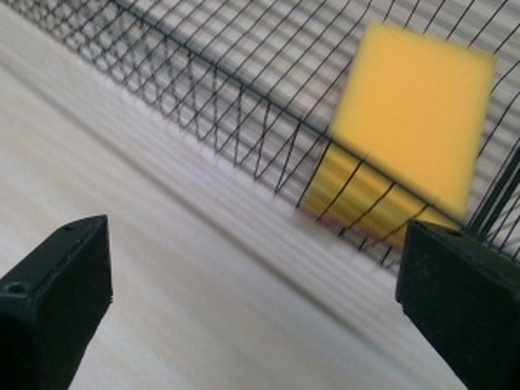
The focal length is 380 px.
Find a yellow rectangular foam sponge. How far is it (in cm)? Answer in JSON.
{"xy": [411, 114], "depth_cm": 17.5}
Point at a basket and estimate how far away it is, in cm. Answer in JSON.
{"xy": [261, 53], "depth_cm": 23.7}
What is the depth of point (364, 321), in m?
0.184
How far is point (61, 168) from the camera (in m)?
0.215
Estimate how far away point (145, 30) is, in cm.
24.5
